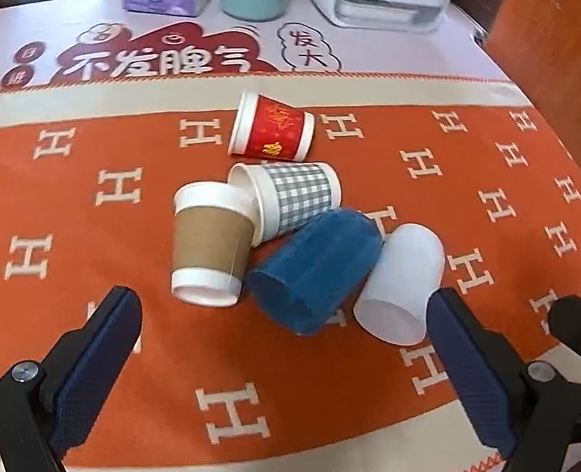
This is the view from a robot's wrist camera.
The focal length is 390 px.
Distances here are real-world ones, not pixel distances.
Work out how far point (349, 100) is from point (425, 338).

Point (349, 100) and point (425, 338) sit about 13.0in from each other.

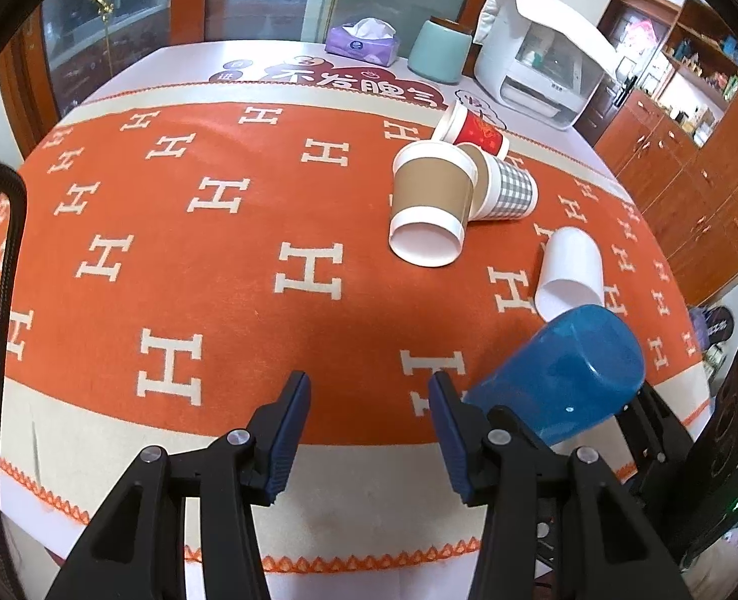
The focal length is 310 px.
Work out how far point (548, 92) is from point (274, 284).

Point (548, 92) and point (274, 284) sit about 26.6in from each other.

